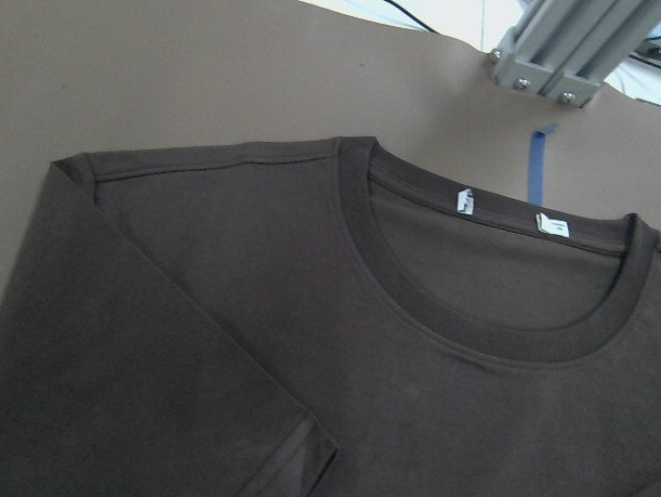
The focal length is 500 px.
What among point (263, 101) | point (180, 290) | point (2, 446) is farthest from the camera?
point (263, 101)

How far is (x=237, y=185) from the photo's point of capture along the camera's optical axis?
27.1 centimetres

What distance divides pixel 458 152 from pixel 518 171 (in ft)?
0.13

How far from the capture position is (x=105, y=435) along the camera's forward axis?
8.24 inches

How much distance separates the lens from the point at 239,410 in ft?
0.73

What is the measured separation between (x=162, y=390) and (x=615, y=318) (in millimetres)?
244

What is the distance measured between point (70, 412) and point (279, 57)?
0.23 meters

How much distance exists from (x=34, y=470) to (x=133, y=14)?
0.25 m

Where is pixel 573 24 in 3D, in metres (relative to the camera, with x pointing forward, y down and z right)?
(0.291, -0.130, 0.141)

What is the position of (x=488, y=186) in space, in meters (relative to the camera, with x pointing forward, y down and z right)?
(0.306, -0.038, 0.096)

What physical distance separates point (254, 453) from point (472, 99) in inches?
9.97

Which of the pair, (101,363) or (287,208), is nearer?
(101,363)

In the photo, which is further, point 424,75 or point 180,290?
point 424,75

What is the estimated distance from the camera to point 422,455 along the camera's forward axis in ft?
0.76

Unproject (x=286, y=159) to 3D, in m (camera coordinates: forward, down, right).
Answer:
(0.284, -0.050, -0.025)

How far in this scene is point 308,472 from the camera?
21.9cm

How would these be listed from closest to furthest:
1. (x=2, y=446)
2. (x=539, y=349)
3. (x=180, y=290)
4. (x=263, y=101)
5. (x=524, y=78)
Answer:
(x=2, y=446), (x=180, y=290), (x=539, y=349), (x=263, y=101), (x=524, y=78)

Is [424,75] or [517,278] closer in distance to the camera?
[517,278]

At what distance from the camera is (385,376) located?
0.24 meters

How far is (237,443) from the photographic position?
0.22m

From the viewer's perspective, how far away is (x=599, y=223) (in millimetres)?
310

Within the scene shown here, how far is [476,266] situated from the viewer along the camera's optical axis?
11.03 inches

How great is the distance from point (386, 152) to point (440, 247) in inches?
2.62
